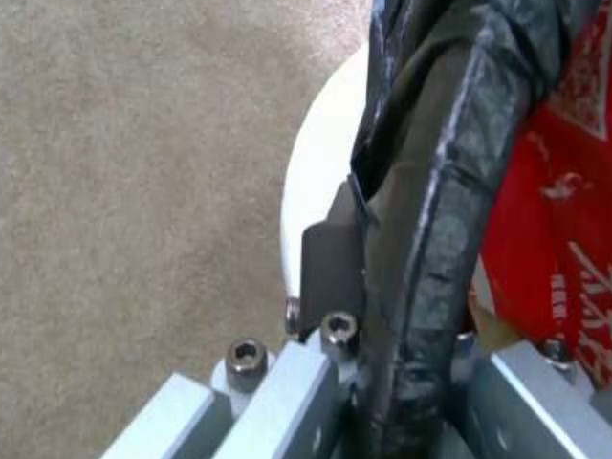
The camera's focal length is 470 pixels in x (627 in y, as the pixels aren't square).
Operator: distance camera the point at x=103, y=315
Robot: I'd say 40.7 cm.
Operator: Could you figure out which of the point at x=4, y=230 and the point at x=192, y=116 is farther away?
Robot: The more distant is the point at x=192, y=116.
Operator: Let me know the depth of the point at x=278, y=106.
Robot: Around 51.6 cm.
